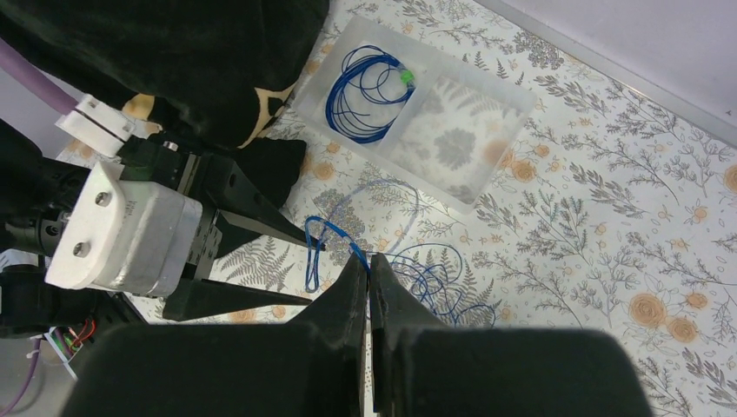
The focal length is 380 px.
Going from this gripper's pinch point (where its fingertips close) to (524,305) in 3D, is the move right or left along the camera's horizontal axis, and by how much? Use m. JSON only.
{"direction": "right", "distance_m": 0.194}

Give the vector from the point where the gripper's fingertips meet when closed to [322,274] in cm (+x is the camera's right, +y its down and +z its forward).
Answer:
(-7.0, 7.0, 38.3)

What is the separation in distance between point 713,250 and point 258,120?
614mm

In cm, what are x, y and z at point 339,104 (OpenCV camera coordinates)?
(-5.0, -16.6, 57.8)

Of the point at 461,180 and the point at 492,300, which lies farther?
the point at 461,180

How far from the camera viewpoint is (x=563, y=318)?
0.464m

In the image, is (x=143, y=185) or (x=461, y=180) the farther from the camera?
(x=461, y=180)

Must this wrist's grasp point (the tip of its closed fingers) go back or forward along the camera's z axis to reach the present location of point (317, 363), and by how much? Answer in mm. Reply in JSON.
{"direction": "back", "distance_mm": 111}

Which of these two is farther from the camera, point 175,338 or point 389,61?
point 389,61

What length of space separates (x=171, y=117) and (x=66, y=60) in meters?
0.128

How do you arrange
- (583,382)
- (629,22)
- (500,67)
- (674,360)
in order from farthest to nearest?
(500,67) > (629,22) > (674,360) > (583,382)

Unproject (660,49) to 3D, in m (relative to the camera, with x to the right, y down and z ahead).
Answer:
(0.360, -0.205, 0.465)

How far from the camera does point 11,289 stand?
462mm

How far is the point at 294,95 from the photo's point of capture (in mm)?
604

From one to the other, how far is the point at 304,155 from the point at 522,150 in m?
0.313

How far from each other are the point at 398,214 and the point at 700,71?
41.1cm

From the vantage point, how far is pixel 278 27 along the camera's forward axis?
497mm

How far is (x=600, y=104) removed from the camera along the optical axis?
1.678 ft

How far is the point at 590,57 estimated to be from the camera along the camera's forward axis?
52.8 centimetres

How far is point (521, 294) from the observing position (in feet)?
1.570

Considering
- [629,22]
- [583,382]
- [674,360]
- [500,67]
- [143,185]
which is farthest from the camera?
[500,67]

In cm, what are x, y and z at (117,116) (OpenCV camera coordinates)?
(-9.5, -3.6, 13.9)

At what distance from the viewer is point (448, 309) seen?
490mm

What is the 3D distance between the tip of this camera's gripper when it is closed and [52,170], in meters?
0.182

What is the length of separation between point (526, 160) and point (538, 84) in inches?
4.56

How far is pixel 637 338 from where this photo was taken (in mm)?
445

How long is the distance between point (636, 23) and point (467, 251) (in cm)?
35.1
